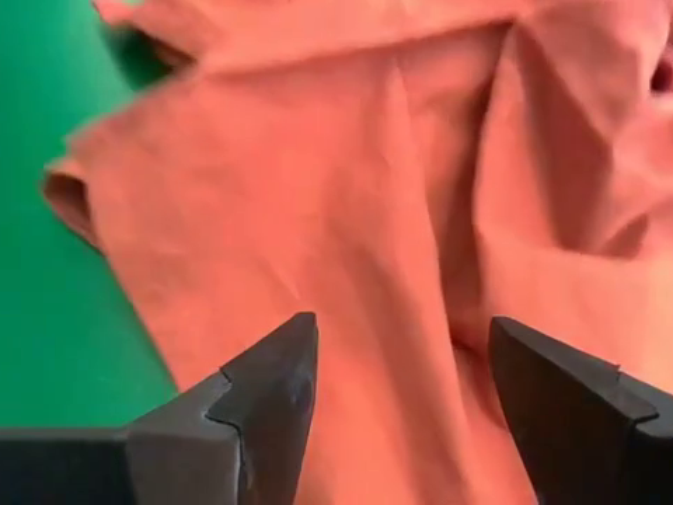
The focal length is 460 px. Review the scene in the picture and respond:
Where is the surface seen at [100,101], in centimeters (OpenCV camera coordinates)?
(-10.3, -6.6, 20.4)

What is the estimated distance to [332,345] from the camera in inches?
5.56

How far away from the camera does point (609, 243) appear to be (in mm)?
155

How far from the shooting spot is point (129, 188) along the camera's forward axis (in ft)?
0.507

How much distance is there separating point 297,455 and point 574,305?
10.4cm

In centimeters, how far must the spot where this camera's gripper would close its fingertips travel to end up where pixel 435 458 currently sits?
4.4

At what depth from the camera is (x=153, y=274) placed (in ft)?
0.487

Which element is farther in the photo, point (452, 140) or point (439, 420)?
point (452, 140)

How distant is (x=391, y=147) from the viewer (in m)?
0.156

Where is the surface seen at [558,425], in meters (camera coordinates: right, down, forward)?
(0.038, 0.029, 0.074)

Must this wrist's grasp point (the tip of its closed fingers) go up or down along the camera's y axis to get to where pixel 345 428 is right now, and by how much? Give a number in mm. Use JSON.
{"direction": "down", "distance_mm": 32}

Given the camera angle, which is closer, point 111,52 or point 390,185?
point 390,185

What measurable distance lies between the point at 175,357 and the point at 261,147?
7.4cm

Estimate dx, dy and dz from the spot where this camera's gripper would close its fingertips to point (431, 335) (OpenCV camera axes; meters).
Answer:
(0.012, 0.006, 0.025)

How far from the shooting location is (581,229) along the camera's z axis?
15.6 centimetres

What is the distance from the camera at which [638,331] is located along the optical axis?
143 millimetres

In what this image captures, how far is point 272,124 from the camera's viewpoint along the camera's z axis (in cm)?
16.2

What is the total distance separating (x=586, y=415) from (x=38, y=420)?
138mm

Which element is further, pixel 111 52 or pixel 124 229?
pixel 111 52

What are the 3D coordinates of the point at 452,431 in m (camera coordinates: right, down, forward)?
(0.033, 0.050, 0.125)

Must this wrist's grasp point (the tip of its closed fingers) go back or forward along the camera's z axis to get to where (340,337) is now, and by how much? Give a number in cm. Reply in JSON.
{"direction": "forward", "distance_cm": 3.4}

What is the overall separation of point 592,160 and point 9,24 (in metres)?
0.268

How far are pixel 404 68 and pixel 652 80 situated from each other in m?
0.095

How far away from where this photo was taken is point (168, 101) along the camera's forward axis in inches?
6.22

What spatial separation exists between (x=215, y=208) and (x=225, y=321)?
39 mm
